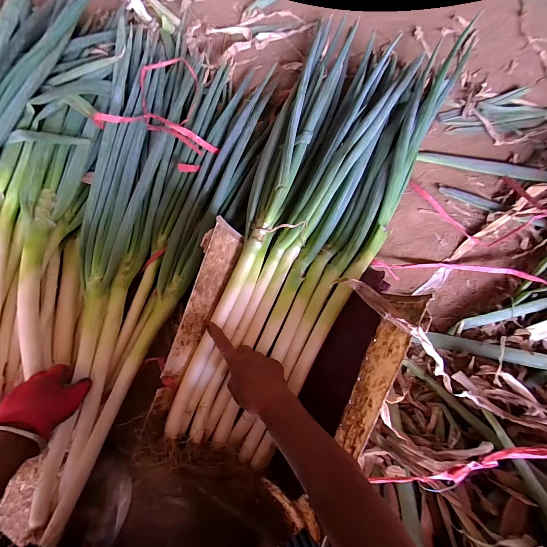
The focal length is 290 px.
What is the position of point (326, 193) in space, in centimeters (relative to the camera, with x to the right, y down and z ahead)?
(9.5, -14.4, 52.4)

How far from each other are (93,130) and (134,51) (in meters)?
0.196

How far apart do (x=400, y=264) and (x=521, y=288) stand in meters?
0.230

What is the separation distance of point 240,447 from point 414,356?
0.333 meters

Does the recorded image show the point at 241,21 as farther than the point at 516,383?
Yes

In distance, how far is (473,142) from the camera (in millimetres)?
644

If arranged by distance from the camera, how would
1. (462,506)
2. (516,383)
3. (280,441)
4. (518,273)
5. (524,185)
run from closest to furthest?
(280,441)
(462,506)
(516,383)
(518,273)
(524,185)

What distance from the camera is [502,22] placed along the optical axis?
28.54 inches

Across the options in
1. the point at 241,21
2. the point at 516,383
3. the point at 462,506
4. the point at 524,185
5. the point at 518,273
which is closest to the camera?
the point at 462,506

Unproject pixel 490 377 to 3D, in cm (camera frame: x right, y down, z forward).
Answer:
(34.7, 16.7, 46.7)

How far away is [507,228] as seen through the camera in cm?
59.8

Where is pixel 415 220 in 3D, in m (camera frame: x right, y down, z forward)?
(0.292, -0.109, 0.603)

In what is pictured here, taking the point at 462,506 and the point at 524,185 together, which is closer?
the point at 462,506

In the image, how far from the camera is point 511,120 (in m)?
0.674

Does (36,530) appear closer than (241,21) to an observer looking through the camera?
Yes

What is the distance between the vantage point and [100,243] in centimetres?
50.5

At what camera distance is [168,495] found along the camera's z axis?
18.79 inches

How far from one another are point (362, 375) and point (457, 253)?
0.335 metres

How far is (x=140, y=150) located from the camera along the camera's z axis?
542 millimetres

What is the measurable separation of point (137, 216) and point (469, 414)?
2.118ft

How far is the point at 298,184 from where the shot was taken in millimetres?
568

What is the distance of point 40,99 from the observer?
477 mm

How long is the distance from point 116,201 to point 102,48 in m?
0.349
